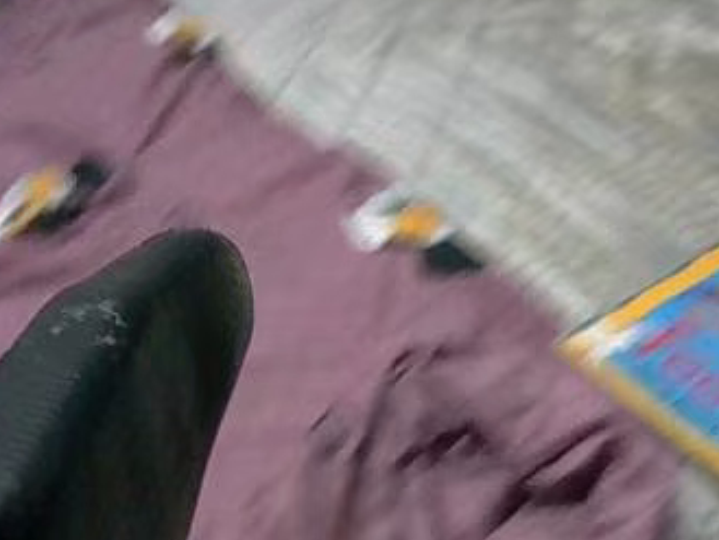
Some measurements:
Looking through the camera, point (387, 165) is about 758 mm away.
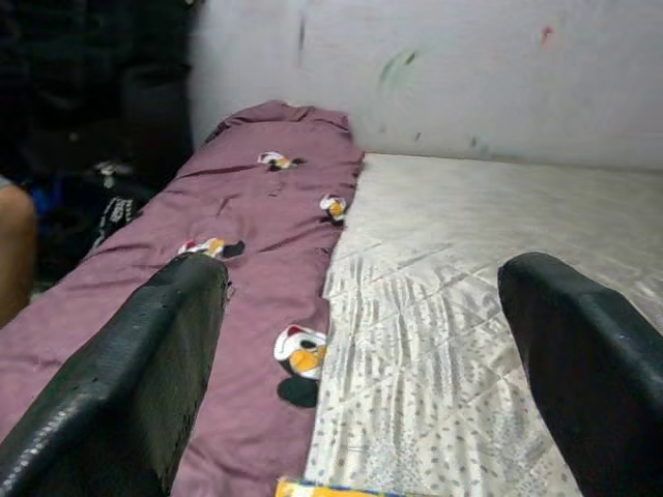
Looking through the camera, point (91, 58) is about 1016 mm away.
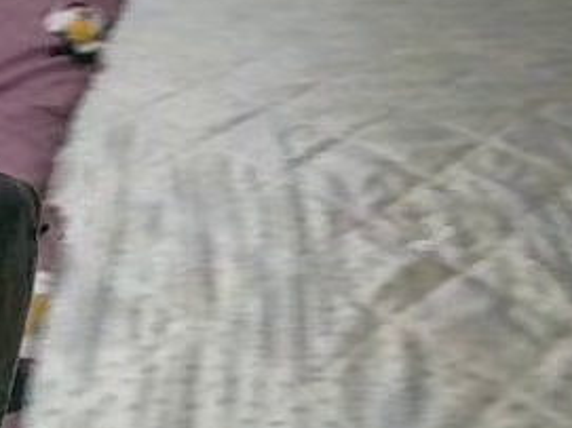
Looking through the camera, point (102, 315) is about 601 mm away.
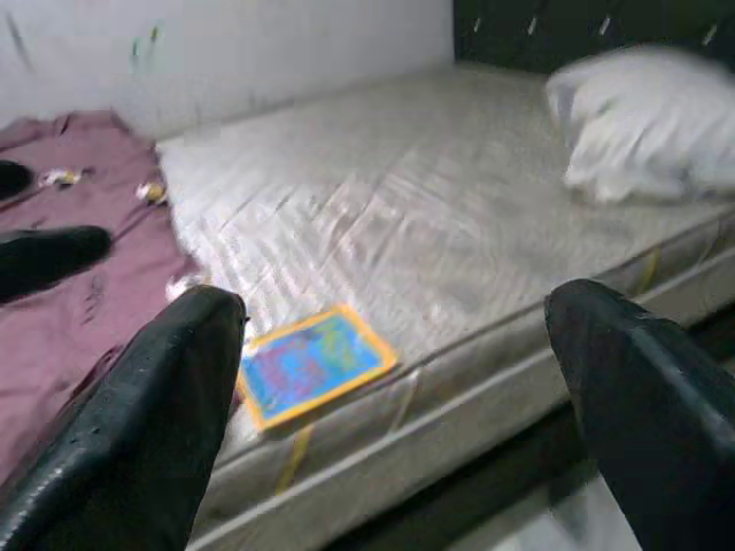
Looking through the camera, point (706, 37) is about 1102 mm away.
